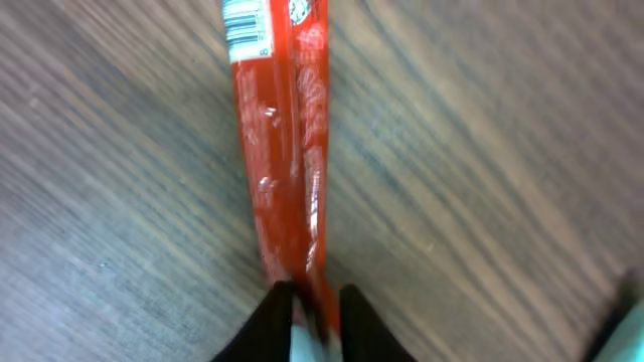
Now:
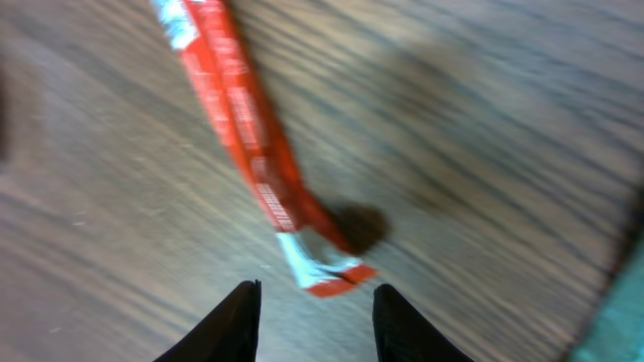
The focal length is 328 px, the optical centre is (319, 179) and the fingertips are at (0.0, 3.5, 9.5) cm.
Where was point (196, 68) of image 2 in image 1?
[249, 91]
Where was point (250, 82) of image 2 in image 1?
[324, 141]
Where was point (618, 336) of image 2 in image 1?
out of view
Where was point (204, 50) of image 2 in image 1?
[273, 77]
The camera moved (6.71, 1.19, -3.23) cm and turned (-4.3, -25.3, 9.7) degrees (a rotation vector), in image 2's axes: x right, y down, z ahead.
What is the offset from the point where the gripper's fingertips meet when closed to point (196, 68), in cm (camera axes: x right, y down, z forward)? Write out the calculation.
Match in image 1: (249, 91)
Lens distortion: small
Without the rotation = (249, 91) rotated by (4.3, 25.3, -9.7) degrees = (379, 65)
Disparity in x = 379 - 196 = 183 px
Pixels from centre = 379 - 319 = 60 px
Depth = (focal length * move right - pixels from centre * move ahead) / disparity = (328 * 6.71 - 60 * (-3.23)) / 183 = (2200.88 - (-193.8)) / 183 = 2394.68 / 183 = 13.1 cm
Right of the camera = (x - centre x) * depth / focal length = (196 - 319) * 13.1 / 328 = -4.9 cm
Down from the camera = (y - centre y) * depth / focal length = (68 - 179) * 13.1 / 328 = -4.4 cm
From the fingertips = (right, down, depth) - fingertips = (-4.9, -4.4, 13.1) - (0.0, 3.5, 9.5) = (-4.9, -7.9, 3.6) cm
Would closing now pinch that exact spot? no
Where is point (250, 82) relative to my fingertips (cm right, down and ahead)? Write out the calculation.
Match in image 1: (324, 141)
Lens distortion: small
Without the rotation = (324, 141) rotated by (4.3, 25.3, -9.7) degrees = (470, 96)
Disparity in x = 470 - 250 = 220 px
Pixels from centre = 470 - 319 = 151 px
Depth = (focal length * move right - pixels from centre * move ahead) / disparity = (328 * 6.71 - 151 * (-3.23)) / 220 = (2200.88 - (-487.73)) / 220 = 2688.61 / 220 = 12.2 cm
Right of the camera = (x - centre x) * depth / focal length = (250 - 319) * 12.2 / 328 = -2.6 cm
Down from the camera = (y - centre y) * depth / focal length = (82 - 179) * 12.2 / 328 = -3.6 cm
From the fingertips = (right, down, depth) - fingertips = (-2.6, -3.6, 12.2) - (0.0, 3.5, 9.5) = (-2.6, -7.1, 2.7) cm
Would closing now pinch that exact spot? no
